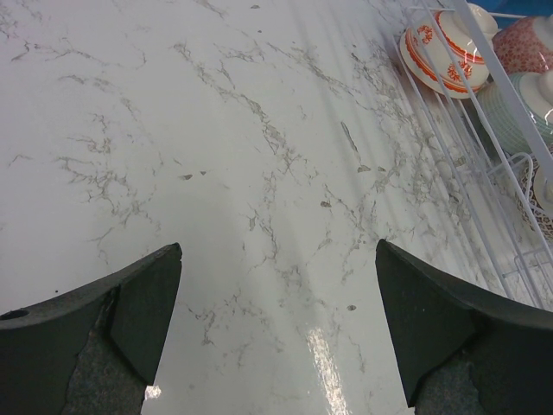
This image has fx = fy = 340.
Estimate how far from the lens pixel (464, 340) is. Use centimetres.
7.8 centimetres
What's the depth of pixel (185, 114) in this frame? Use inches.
12.2 inches
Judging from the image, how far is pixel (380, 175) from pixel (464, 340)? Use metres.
0.281 metres
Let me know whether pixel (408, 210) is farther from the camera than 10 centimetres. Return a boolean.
true
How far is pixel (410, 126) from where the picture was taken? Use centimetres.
38.3 centimetres
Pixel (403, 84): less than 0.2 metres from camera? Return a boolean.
false
